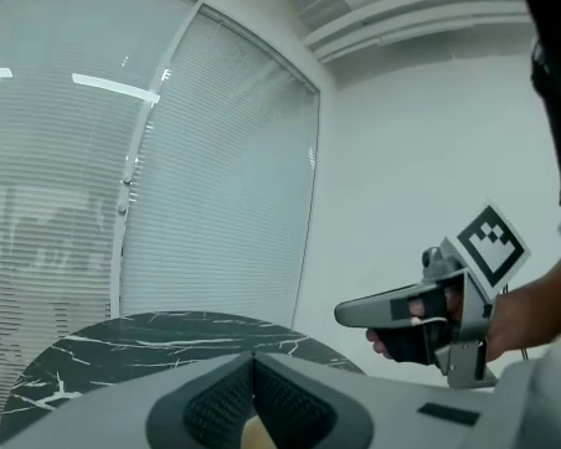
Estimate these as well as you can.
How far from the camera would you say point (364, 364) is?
roughly 90.5 centimeters
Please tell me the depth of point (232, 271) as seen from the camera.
roughly 87.3 centimeters
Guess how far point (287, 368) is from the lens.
roughly 7.6 centimeters
